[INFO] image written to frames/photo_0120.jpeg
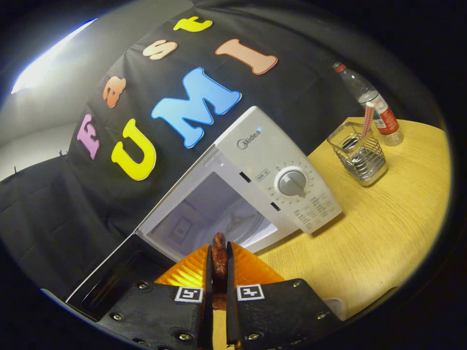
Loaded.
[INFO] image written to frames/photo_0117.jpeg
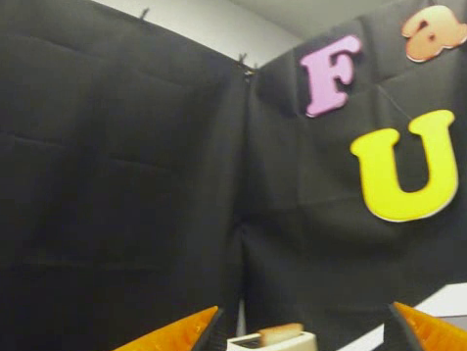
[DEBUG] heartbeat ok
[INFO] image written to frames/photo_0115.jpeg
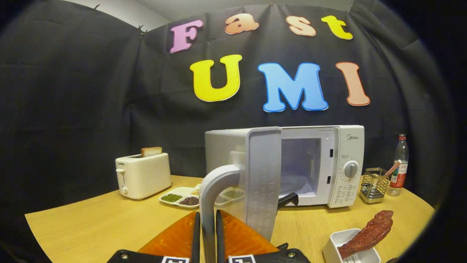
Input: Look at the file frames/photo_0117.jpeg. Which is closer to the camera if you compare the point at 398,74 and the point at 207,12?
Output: The point at 398,74.
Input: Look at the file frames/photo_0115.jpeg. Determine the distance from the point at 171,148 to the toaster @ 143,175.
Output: 17.4 inches.
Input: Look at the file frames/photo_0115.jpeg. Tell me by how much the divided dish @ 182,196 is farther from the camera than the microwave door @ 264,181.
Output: 14.6 inches.
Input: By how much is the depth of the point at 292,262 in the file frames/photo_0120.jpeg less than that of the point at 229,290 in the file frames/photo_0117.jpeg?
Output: 31.9 inches.
